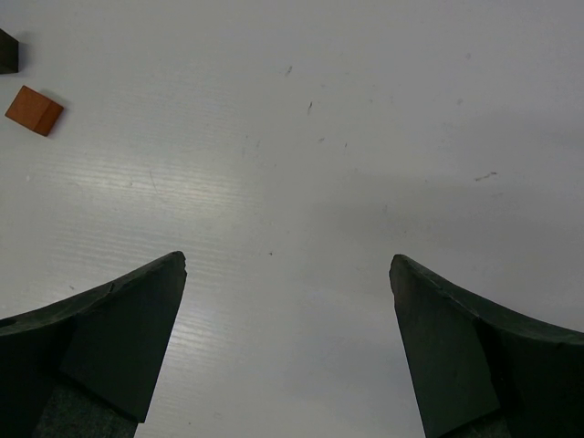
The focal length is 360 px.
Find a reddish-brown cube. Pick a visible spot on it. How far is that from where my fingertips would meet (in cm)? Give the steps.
Where the fingertips would meet: at (286, 261), depth ~ 14.9 cm
Reddish-brown cube: at (31, 109), depth ~ 28.8 cm
Forward = object depth - fingertip depth = 28.8 - 14.9 = 13.9 cm
Right of the fingertips ~ -21.2 cm
Down from the fingertips ~ -10.5 cm
Distance = sqrt(forward**2 + right**2 + down**2) = sqrt(13.9**2 + (-21.2)**2 + (-10.5)**2) = 27.4 cm
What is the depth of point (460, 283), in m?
0.28
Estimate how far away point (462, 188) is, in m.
0.28
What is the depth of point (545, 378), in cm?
5.4
